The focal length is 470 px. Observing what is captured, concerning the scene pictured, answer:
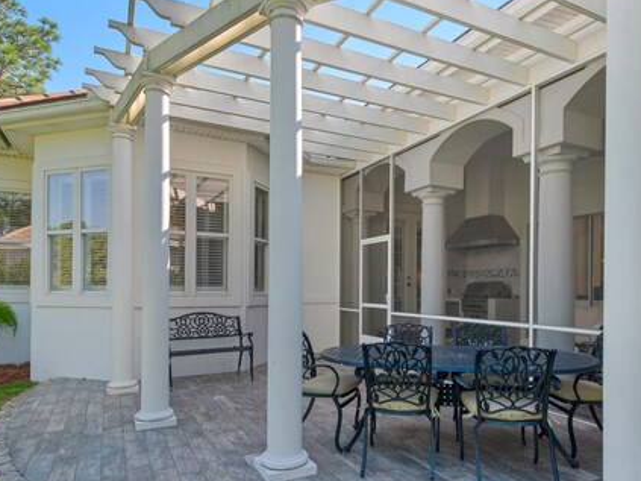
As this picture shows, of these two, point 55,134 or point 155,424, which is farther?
point 55,134

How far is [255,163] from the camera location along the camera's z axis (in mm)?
7011

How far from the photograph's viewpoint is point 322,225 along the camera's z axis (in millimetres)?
8112

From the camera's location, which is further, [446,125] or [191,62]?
[446,125]

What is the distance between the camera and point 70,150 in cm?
616

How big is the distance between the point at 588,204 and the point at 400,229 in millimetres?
3031

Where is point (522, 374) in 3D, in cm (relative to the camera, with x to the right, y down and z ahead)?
(128, 84, 288)

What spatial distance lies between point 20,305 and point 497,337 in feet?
21.5

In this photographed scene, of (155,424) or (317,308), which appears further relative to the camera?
(317,308)

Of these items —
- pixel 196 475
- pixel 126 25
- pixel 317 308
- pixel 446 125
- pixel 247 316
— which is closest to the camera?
pixel 196 475

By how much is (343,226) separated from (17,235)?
498 centimetres

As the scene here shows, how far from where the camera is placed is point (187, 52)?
3754mm

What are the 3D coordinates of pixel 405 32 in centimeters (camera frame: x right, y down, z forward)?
(71, -171, 393)

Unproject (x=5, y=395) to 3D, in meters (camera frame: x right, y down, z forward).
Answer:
(-3.41, 1.68, 5.20)

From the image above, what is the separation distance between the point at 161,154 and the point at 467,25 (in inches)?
106

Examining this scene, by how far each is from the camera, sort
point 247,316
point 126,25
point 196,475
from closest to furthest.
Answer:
1. point 196,475
2. point 126,25
3. point 247,316

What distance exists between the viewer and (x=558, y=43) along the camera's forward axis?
394 centimetres

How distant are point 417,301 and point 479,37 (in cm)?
403

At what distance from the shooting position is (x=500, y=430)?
3.84 metres

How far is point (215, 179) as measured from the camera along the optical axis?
6.56 meters

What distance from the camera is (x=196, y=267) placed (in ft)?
20.8

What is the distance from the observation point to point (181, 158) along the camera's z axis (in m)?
6.26

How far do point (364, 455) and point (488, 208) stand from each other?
21.9 ft
